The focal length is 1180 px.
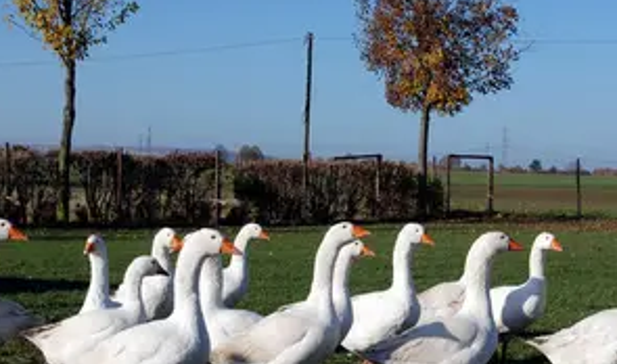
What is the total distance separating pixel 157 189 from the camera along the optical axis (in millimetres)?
31362

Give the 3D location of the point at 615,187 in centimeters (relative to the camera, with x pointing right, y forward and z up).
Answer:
(1991, 7520, -35)

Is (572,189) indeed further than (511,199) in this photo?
Yes

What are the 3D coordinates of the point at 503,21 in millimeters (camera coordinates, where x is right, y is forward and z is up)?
(6116, 36751, 5040)

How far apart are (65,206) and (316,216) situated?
7.47 metres

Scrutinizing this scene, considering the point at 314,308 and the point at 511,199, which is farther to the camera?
the point at 511,199

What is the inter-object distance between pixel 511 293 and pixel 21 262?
10666 mm

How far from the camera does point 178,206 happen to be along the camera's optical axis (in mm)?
31668

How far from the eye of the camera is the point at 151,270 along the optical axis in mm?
10921

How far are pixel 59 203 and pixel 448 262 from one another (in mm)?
12799

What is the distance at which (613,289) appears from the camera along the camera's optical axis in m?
16.1

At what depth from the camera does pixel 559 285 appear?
55.0 ft

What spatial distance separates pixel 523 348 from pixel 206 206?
20.7 meters

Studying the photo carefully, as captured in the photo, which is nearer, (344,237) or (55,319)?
(344,237)

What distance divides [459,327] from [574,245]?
16.8 metres

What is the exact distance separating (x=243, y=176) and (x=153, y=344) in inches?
973

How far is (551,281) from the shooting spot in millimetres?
17348

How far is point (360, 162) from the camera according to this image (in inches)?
1395

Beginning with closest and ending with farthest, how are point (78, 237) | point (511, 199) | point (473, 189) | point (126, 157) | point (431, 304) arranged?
point (431, 304)
point (78, 237)
point (126, 157)
point (511, 199)
point (473, 189)

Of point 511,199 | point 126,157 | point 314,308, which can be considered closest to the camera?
point 314,308

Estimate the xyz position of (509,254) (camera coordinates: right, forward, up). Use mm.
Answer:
(4018, 23413, -1448)

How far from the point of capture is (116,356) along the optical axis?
25.6 feet

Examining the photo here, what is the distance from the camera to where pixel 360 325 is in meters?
10.6
